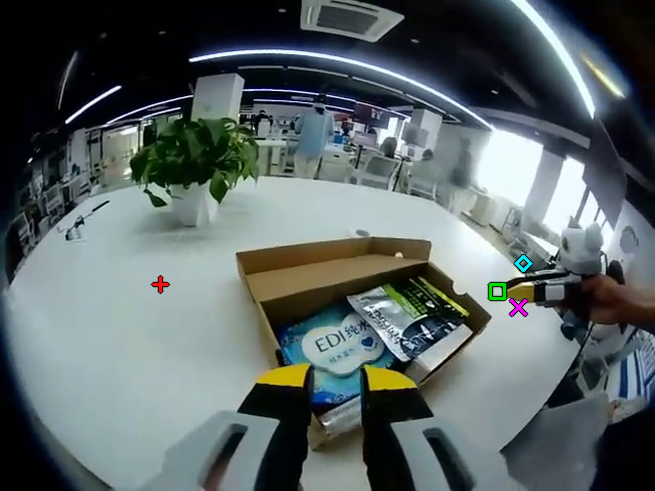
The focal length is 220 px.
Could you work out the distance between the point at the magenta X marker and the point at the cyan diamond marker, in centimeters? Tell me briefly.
181.8 centimetres or so.
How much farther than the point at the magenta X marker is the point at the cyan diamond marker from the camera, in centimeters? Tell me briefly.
Around 116.0 centimetres deeper.
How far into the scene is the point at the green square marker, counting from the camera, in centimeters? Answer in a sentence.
It's roughly 50.6 centimetres from the lens.
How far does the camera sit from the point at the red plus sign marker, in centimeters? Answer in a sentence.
It's 30.4 centimetres away.
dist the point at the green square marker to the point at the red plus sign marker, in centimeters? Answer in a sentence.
I'd say 83.2 centimetres.
